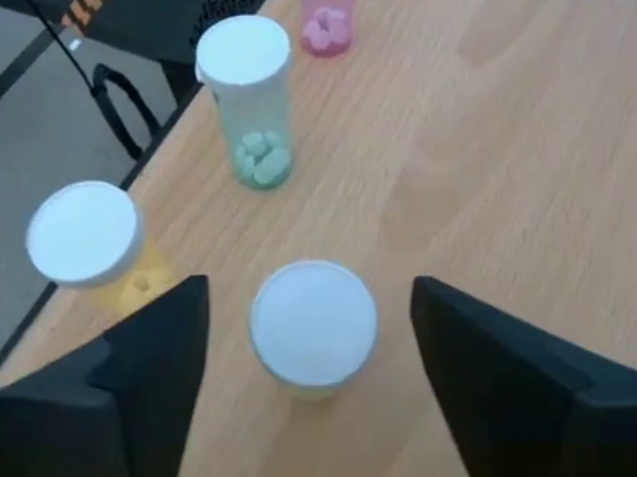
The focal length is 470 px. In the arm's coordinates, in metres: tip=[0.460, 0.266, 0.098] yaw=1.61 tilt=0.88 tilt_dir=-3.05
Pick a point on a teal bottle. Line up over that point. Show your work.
Teal bottle: pixel (245, 96)
Where the gripper would land: (309, 304)
Offset right in the picture ≈ -0.016 m
Offset up in the picture ≈ 0.062 m
Picture right, in the arm's axes = (cos(yaw), sin(yaw)) = (cos(1.61), sin(1.61)) = (-0.039, 0.999)
Picture up, in the arm's axes = (-sin(yaw), cos(yaw)) = (-0.999, -0.039)
Move = offset right · picture right + offset up · picture up = -0.016 · (-0.039, 0.999) + 0.062 · (-0.999, -0.039) = (-0.061, -0.018) m
Goal = tip + move = (0.460, 0.266) + (-0.061, -0.018) = (0.399, 0.248) m
Length of the move = √((-0.061)² + (-0.018)²) = 0.064 m
Lined up before the move (within 0.02 m)? 0.064 ≥ 0.02, so no
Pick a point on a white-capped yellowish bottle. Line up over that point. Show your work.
White-capped yellowish bottle: pixel (312, 323)
Where the gripper would land: (309, 304)
Offset right in the picture ≈ 0.000 m
Offset up in the picture ≈ -0.008 m
Picture right, in the arm's axes = (cos(yaw), sin(yaw)) = (cos(1.61), sin(1.61)) = (-0.039, 0.999)
Picture up, in the arm's axes = (-sin(yaw), cos(yaw)) = (-0.999, -0.039)
Move = offset right · picture right + offset up · picture up = 0.000 · (-0.039, 0.999) + (-0.008) · (-0.999, -0.039) = (0.008, 0.000) m
Goal = tip + move = (0.460, 0.266) + (0.008, 0.000) = (0.468, 0.266) m
Length of the move = √(0.008² + 0.000²) = 0.008 m
Lined up before the move (within 0.02 m)? 0.008 < 0.02, so yes
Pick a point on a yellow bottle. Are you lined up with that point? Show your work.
Yellow bottle: pixel (85, 233)
Where the gripper would land: (309, 304)
Offset right in the picture ≈ -0.051 m
Offset up in the picture ≈ 0.015 m
Picture right, in the arm's axes = (cos(yaw), sin(yaw)) = (cos(1.61), sin(1.61)) = (-0.039, 0.999)
Picture up, in the arm's axes = (-sin(yaw), cos(yaw)) = (-0.999, -0.039)
Move = offset right · picture right + offset up · picture up = -0.051 · (-0.039, 0.999) + 0.015 · (-0.999, -0.039) = (-0.013, -0.052) m
Goal = tip + move = (0.460, 0.266) + (-0.013, -0.052) = (0.447, 0.214) m
Length of the move = √((-0.013)² + (-0.052)²) = 0.054 m
Lined up (within 0.02 m)? 0.054 ≥ 0.02, so no
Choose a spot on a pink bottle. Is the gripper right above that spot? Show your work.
Pink bottle: pixel (328, 2)
Where the gripper would land: (309, 304)
Offset right in the picture ≈ 0.014 m
Offset up in the picture ≈ 0.136 m
Picture right, in the arm's axes = (cos(yaw), sin(yaw)) = (cos(1.61), sin(1.61)) = (-0.039, 0.999)
Picture up, in the arm's axes = (-sin(yaw), cos(yaw)) = (-0.999, -0.039)
Move = offset right · picture right + offset up · picture up = 0.014 · (-0.039, 0.999) + 0.136 · (-0.999, -0.039) = (-0.136, 0.009) m
Goal = tip + move = (0.460, 0.266) + (-0.136, 0.009) = (0.324, 0.275) m
Length of the move = √((-0.136)² + 0.009²) = 0.136 m
Lined up (within 0.02 m)? 0.136 ≥ 0.02, so no
